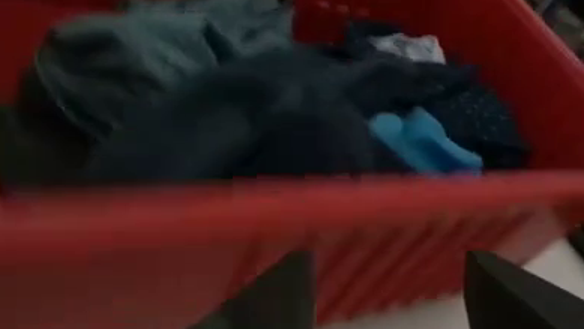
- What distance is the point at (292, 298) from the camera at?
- 8 cm.
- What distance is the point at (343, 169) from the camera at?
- 35 cm.
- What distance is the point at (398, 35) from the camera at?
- 56 cm.
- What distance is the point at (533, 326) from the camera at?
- 7 cm.
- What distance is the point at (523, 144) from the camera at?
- 47 cm.
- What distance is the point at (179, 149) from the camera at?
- 36 cm.
